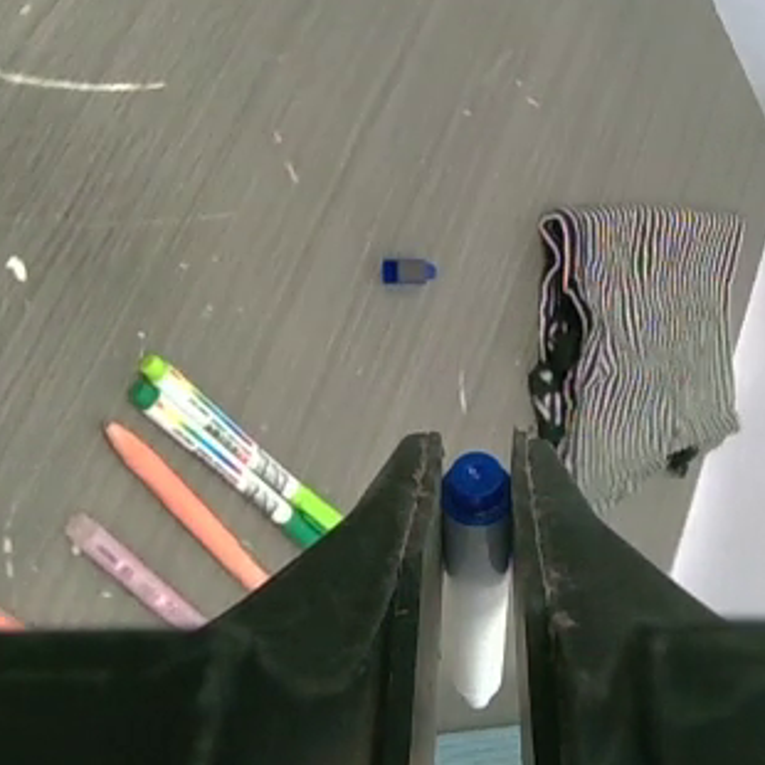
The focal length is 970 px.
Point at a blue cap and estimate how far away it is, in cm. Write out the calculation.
Position in the image: (475, 482)
Edges: (476, 452), (476, 524)
Apparent size = 524 - 452 = 72 px
Real size ~ 1.0 cm
Distance from the camera = focal length * real size / apparent size = 970 * 1.0 / 72 = 13.5 cm
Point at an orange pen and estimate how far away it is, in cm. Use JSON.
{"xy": [144, 462], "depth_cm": 38.4}
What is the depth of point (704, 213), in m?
0.804
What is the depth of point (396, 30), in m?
0.501
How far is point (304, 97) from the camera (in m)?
0.453
